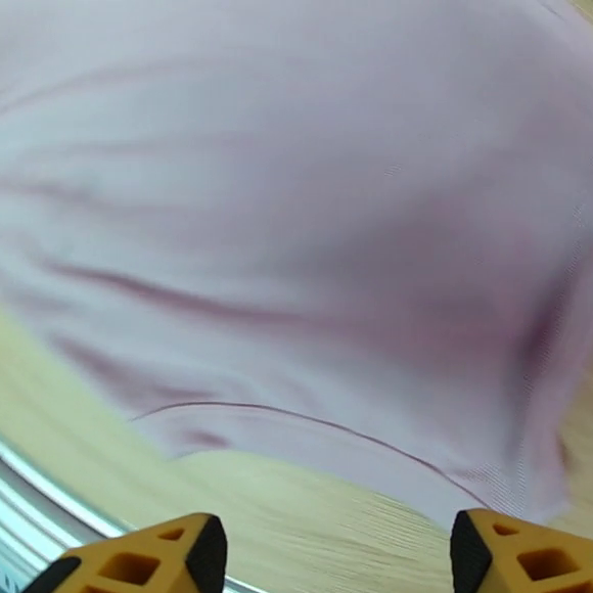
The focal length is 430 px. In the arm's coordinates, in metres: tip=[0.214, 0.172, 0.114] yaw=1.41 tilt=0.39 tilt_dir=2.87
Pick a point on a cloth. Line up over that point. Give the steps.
Cloth: pixel (320, 226)
Going straight down, the gripper lands at: (328, 406)
Offset right in the image ~ -0.003 m
Offset up in the image ~ 0.083 m
Image right, in the arm's axes = (cos(yaw), sin(yaw)) = (cos(1.41), sin(1.41)) = (0.160, 0.987)
Image up, in the arm's axes = (-sin(yaw), cos(yaw)) = (-0.987, 0.160)
Move = offset right * image right + offset up * image up = -0.003 * (0.160, 0.987) + 0.083 * (-0.987, 0.160) = (-0.082, 0.010) m
New position = tip + move = (0.214, 0.172) + (-0.082, 0.010) = (0.132, 0.182) m
Distance to move = sqrt((-0.082)**2 + 0.010**2) = 0.083 m
Lined up before the move (within 0.02 m)? 0.083 >= 0.02, so no
